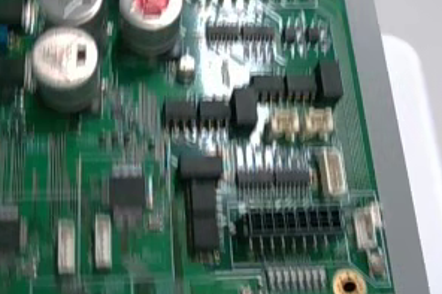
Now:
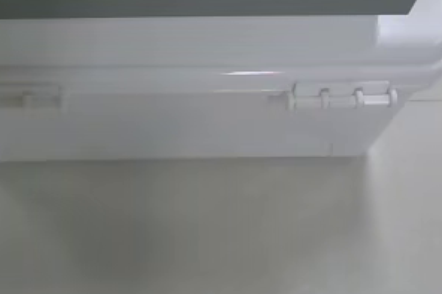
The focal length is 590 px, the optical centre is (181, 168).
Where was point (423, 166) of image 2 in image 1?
out of view
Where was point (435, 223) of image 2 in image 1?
out of view
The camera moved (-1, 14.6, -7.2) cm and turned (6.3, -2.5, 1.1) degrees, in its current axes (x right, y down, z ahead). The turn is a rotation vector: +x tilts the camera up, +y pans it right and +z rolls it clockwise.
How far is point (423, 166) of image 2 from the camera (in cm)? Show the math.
Same point in image 1: out of view, so can't triangulate
Estimated depth: about 35.4 cm
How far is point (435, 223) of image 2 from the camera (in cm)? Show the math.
Same point in image 1: out of view, so can't triangulate
Estimated depth: about 33.8 cm
